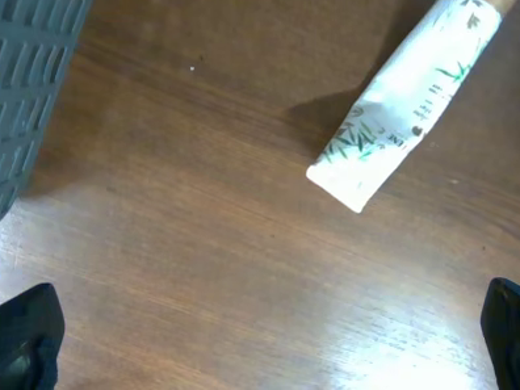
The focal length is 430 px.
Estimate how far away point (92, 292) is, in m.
0.379
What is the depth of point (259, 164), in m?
0.366
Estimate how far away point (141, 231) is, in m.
0.372
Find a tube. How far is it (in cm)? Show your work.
Location: (401, 105)
Edge pixels: (389, 59), (448, 103)
Apparent size = sqrt((448 - 389)**2 + (103 - 59)**2) = 74 px
True size ~ 5.9 cm
Distance = focal length * true size / apparent size = 430 * 5.9 / 74 = 34.3 cm
